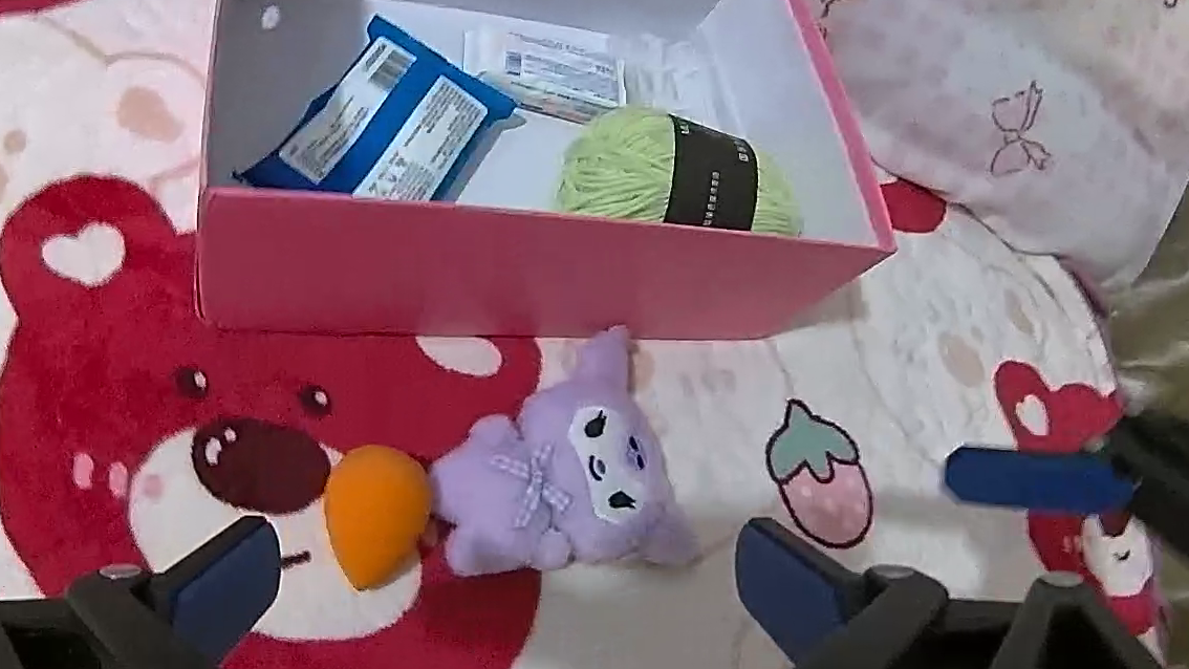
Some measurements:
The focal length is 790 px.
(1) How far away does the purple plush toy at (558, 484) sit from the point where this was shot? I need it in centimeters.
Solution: 30.0 centimeters
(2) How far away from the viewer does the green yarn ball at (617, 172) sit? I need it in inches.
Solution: 13.3 inches
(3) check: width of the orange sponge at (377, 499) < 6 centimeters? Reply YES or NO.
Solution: YES
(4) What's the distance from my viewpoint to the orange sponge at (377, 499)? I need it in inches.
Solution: 10.7 inches
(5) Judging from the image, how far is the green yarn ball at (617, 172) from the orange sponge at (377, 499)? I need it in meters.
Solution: 0.175 meters
